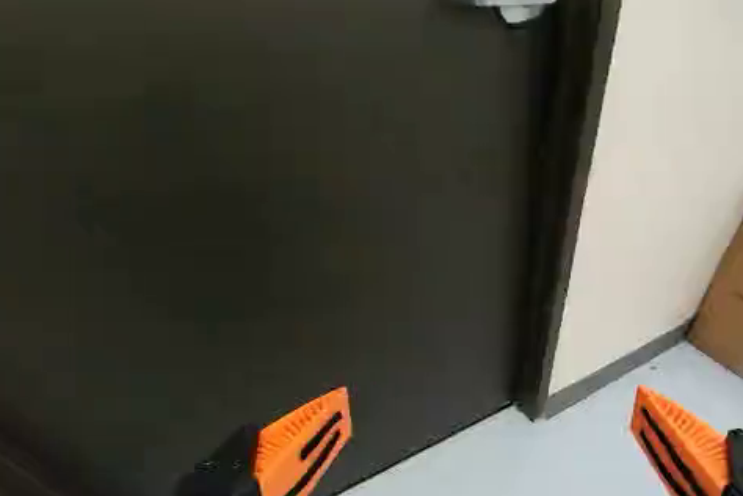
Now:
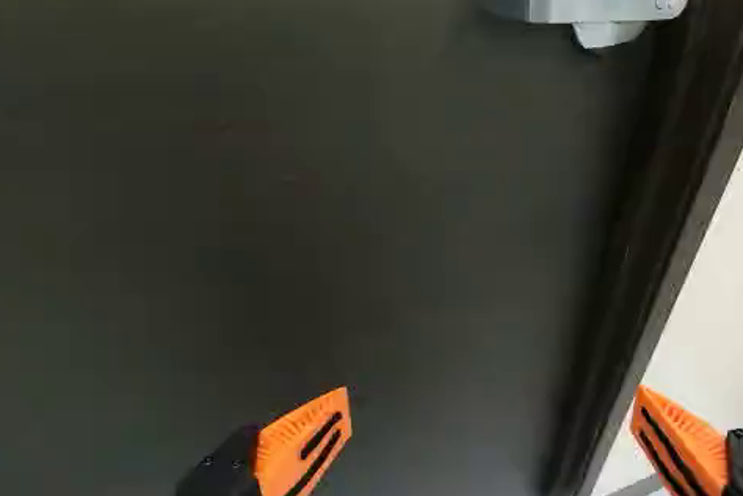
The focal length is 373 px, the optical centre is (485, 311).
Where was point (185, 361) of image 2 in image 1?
[262, 239]
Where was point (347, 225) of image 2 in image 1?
[368, 139]
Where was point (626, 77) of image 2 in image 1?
[535, 43]
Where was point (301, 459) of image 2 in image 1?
on the gripper
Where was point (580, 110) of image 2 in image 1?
[509, 64]
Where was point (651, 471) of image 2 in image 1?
[596, 366]
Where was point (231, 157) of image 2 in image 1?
[303, 89]
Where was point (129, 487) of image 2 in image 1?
[212, 349]
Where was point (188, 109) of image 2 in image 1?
[282, 57]
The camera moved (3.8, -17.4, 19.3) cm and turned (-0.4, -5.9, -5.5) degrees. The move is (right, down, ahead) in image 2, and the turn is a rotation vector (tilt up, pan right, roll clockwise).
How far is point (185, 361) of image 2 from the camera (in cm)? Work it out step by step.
In image 1: (262, 239)
Lens distortion: small
With the camera's turn undone = (262, 239) rotated by (0.4, 5.9, 5.5) degrees = (318, 222)
Shift in y = 222 - 361 = -139 px
Pixels from centre = 222 - 311 = -89 px
Depth = (focal length × move down - pixels from centre × move ahead) / shift = (373 × (-17.4) - (-89) × 19.3) / (-139) = (-6490.2 - (-1717.7)) / (-139) = -4772.5 / (-139) = 34.3 cm
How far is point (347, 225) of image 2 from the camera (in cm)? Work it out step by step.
In image 1: (368, 139)
Lens distortion: small
With the camera's turn undone = (368, 139) rotated by (0.4, 5.9, 5.5) degrees = (425, 132)
Shift in y = 132 - 225 = -93 px
Pixels from centre = 132 - 311 = -179 px
Depth = (focal length × move down - pixels from centre × move ahead) / shift = (373 × (-17.4) - (-179) × 19.3) / (-93) = (-6490.2 - (-3454.7)) / (-93) = -3035.5 / (-93) = 32.6 cm
